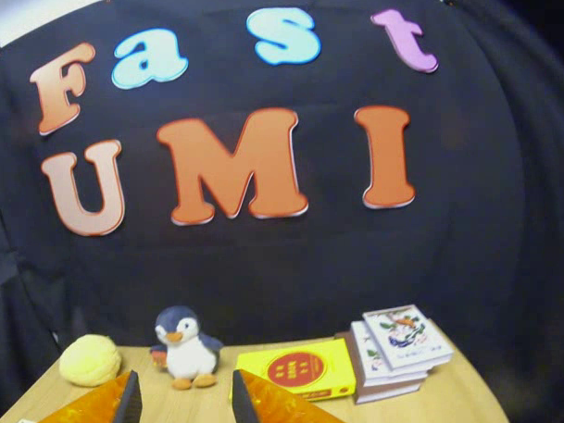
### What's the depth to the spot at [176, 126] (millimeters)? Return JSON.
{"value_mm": 759}

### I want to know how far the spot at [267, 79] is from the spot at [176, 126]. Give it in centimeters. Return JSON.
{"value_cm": 28.7}

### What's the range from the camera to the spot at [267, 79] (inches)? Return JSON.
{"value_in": 29.3}

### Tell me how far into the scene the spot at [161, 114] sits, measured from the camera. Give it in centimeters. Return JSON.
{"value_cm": 75.3}

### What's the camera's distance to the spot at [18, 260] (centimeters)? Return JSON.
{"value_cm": 80.6}

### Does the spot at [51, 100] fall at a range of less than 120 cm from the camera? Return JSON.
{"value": true}

